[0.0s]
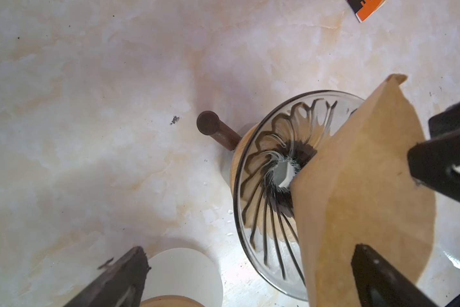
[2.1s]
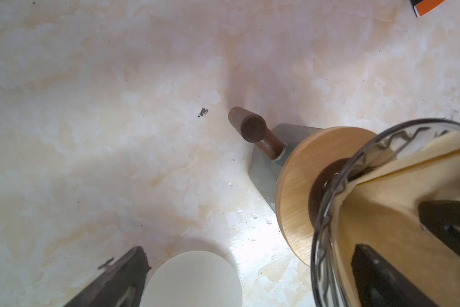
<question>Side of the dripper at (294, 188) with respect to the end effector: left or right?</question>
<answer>right</answer>
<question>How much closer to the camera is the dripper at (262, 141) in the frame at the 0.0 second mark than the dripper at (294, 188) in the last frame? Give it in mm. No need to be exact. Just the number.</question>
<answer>23</answer>
